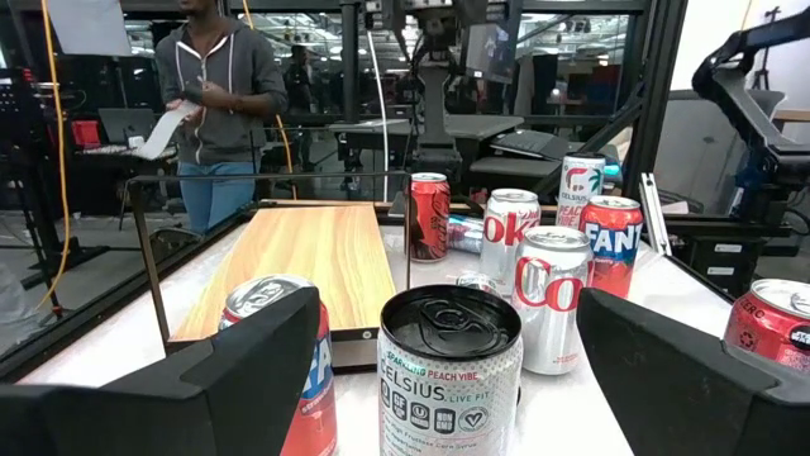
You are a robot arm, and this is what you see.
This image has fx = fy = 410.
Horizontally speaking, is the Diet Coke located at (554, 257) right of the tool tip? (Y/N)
Y
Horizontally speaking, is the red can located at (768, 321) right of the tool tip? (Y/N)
Y
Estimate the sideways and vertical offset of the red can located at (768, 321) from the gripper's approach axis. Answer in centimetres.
20.4cm right / 7.6cm down
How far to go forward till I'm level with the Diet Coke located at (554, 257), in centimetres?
19.9cm
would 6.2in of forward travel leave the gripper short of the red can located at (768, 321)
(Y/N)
N
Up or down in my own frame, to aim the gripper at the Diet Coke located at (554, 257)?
down
